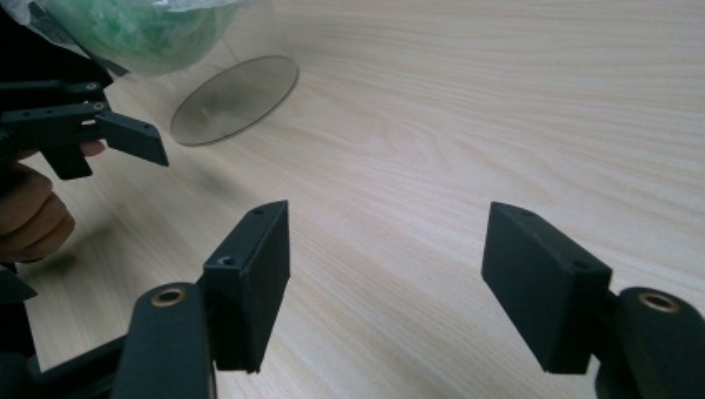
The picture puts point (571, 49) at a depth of 24 centimeters.
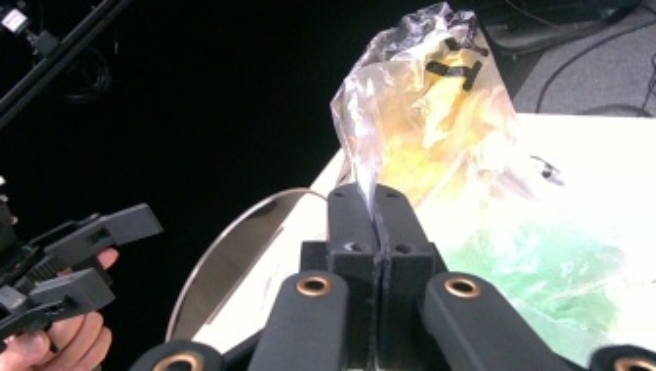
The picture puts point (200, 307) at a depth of 34 centimeters.
